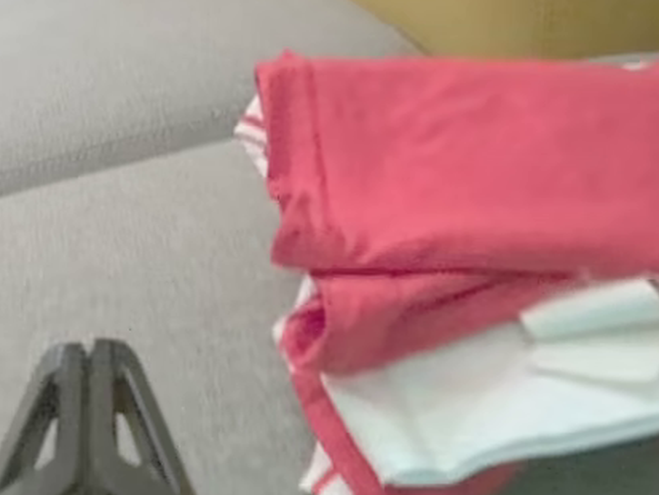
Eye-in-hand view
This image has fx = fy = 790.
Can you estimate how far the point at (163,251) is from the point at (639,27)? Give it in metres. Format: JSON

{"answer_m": 0.418}

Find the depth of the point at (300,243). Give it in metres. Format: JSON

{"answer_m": 0.202}

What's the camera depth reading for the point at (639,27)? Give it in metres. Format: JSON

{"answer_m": 0.612}

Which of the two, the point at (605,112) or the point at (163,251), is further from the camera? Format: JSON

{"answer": "point at (163,251)"}

